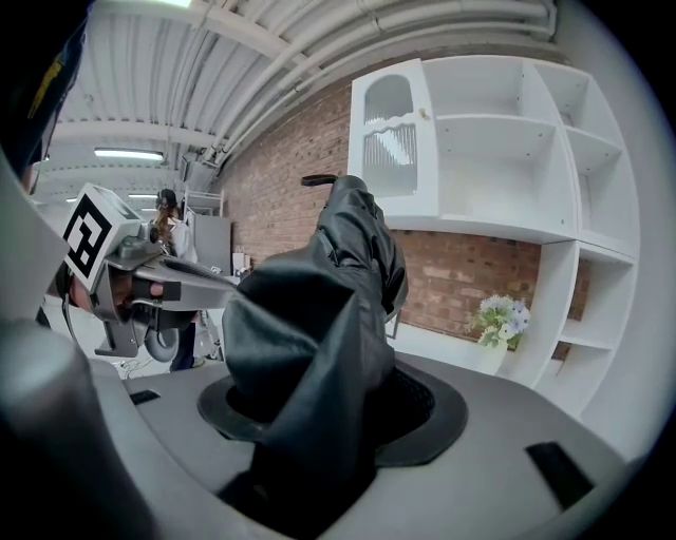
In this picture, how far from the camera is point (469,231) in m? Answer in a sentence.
The depth is 0.5 meters.

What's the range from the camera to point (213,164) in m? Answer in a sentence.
It's 1.9 meters away.

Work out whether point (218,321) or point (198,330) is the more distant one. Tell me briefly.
Probably point (198,330).

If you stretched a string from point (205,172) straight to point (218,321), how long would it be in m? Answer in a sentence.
The distance is about 3.2 meters.

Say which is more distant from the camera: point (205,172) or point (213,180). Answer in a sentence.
Point (213,180) sits farther back.

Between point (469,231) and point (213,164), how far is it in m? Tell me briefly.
Close to 3.2 meters.

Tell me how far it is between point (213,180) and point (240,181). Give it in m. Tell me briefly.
About 1.6 meters, straight-line.

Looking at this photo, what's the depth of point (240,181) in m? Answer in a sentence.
Its depth is about 1.8 meters.

